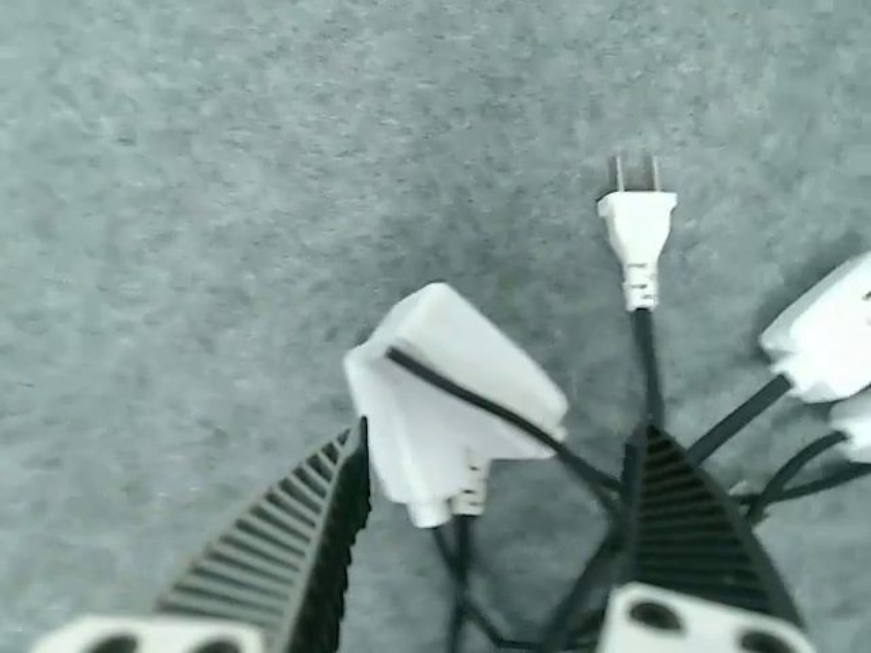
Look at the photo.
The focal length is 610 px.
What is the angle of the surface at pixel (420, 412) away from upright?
75 deg
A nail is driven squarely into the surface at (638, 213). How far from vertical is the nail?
7 deg
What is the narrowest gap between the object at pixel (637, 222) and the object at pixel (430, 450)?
46 millimetres
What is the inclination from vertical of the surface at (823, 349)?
83 deg
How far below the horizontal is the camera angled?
79 deg
